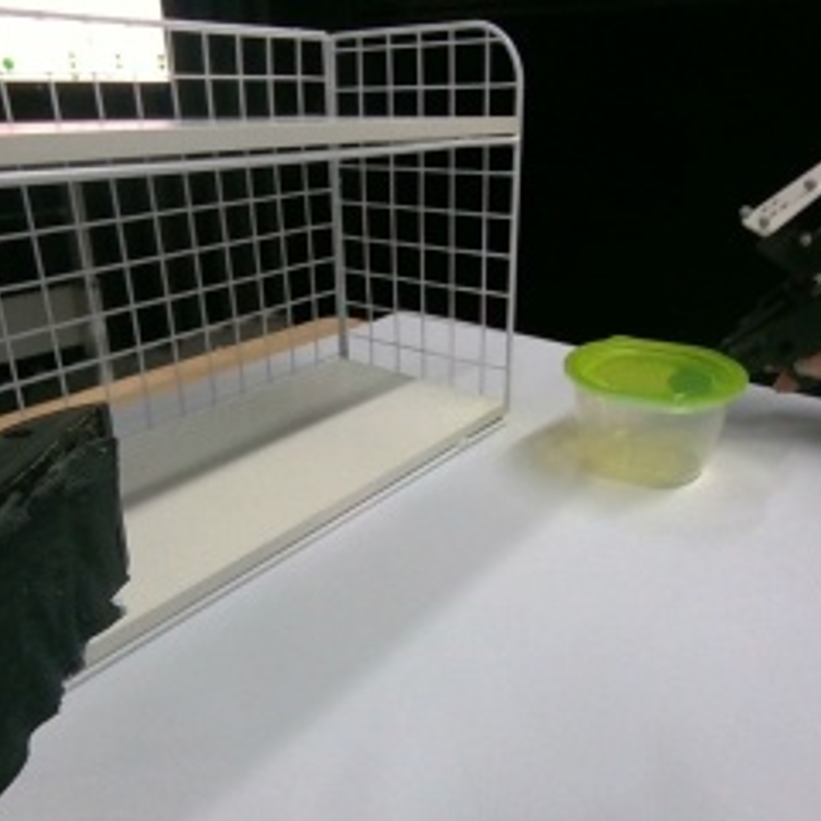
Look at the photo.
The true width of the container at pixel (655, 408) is 8 cm.
